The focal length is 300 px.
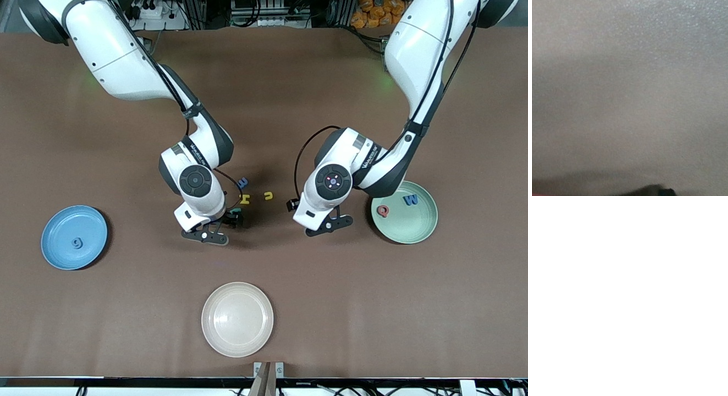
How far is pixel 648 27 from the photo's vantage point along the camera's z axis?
13.9 centimetres

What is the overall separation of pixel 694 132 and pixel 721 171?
2.4cm

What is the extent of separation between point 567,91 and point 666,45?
0.168 ft

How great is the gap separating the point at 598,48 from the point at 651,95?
0.111 feet

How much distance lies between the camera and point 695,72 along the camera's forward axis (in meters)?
0.145

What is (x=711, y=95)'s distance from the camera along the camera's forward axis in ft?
0.486

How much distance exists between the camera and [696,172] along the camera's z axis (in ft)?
0.506

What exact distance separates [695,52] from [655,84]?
2.4 cm

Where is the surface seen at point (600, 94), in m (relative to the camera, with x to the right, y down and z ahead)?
(-0.014, -0.002, 0.141)

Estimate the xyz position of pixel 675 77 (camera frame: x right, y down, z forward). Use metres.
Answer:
(0.021, -0.010, 0.144)

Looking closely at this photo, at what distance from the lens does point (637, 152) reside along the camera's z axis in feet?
0.487

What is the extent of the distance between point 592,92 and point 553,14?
0.041 metres

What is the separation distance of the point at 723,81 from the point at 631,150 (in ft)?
0.180

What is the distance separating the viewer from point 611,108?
143mm

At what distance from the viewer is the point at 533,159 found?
142 mm

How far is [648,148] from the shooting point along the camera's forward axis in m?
0.149

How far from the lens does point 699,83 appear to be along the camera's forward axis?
14.6cm

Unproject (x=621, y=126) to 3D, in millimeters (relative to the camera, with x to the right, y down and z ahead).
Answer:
(-5, 14, 145)
